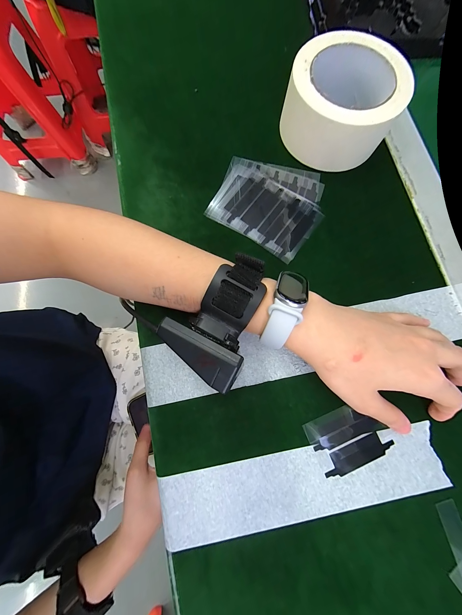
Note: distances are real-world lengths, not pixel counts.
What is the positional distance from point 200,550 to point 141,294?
20.3 cm

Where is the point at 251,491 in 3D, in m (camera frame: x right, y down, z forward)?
(0.017, 0.148, 0.178)

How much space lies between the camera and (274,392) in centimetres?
19.3

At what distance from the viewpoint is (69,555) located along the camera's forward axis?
0.790ft

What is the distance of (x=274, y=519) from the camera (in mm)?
174

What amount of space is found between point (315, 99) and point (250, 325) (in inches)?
8.73

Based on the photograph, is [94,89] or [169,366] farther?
[94,89]

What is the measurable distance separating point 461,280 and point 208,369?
0.869 feet

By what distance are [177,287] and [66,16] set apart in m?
1.081

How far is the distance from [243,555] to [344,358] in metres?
0.171

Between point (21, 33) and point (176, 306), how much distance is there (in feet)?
4.321

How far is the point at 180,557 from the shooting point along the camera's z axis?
168 mm

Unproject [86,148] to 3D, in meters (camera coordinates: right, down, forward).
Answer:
(-0.666, -0.734, 1.016)

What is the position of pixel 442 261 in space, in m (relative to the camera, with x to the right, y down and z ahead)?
(0.217, -0.047, 0.226)

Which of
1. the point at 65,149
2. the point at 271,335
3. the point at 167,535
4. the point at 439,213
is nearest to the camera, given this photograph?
the point at 271,335

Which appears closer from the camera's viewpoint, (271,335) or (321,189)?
(271,335)

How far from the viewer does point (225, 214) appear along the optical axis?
231mm

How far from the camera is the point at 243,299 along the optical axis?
0.481 feet

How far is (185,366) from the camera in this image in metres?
0.198

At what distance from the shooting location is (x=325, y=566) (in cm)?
16.8

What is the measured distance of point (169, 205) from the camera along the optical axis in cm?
23.4

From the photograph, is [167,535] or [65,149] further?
[65,149]

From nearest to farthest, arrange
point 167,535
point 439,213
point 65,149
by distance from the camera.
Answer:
point 167,535 → point 439,213 → point 65,149
